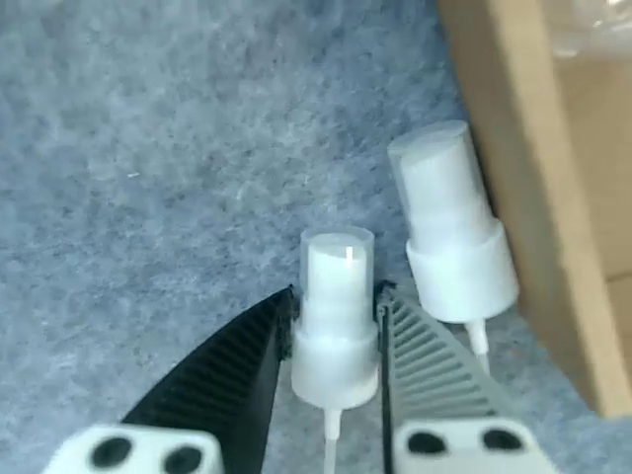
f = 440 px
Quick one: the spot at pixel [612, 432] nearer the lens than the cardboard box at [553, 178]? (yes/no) No.
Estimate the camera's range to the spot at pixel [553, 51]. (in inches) Around 3.4 in.
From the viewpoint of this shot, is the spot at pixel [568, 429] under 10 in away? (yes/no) Yes.
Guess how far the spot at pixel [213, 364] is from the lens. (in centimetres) Around 9.9 cm.
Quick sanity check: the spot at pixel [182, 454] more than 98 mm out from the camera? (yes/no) No.
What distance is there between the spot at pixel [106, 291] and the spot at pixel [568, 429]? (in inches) Around 5.2 in.
